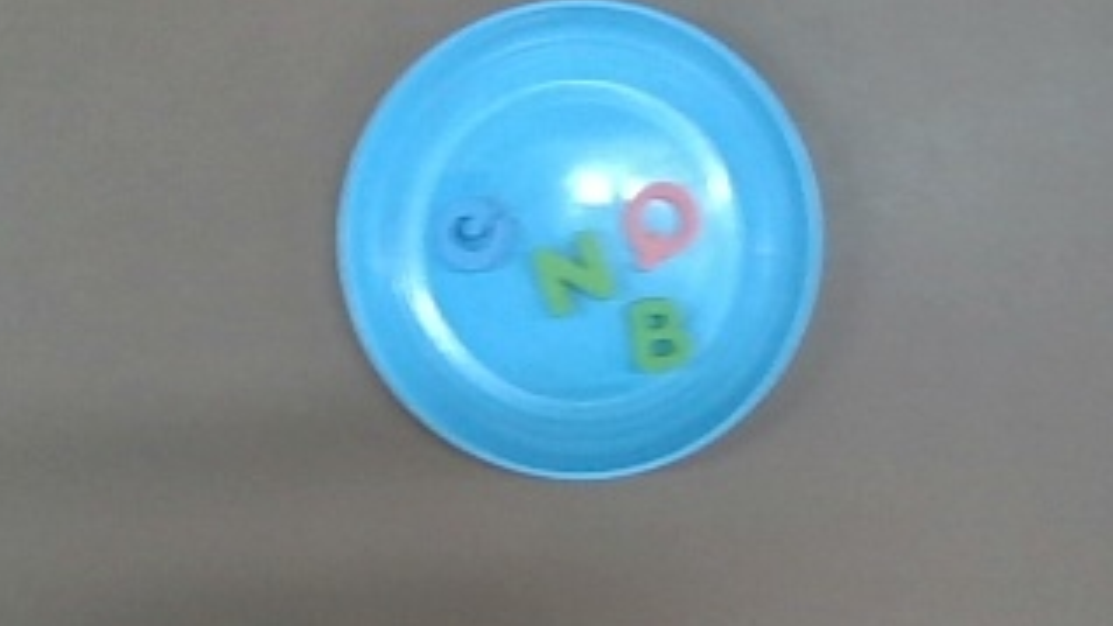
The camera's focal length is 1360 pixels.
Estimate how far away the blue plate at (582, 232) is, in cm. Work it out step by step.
Physical size ≈ 19.8 cm
Edges: (341, 239), (820, 239)
Size in pixels = 820 - 341 = 479 px
Distance from the camera = focal length · physical size / size in pixels = 1360 · 19.8 / 479 = 56.2 cm
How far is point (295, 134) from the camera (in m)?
0.581
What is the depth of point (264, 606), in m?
0.603
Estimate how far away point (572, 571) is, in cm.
59.7
